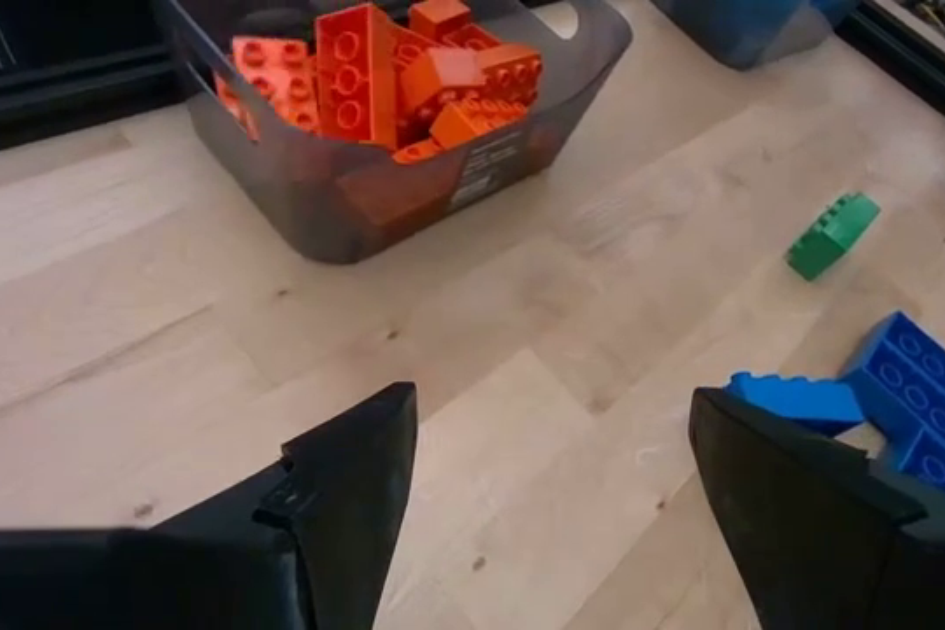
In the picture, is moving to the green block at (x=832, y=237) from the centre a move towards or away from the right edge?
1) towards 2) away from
1
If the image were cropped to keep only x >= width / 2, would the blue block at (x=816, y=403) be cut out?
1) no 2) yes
1
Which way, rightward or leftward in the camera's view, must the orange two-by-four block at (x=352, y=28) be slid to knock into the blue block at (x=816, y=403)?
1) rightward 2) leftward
1
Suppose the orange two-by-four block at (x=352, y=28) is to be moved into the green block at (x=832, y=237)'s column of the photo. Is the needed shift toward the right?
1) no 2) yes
2
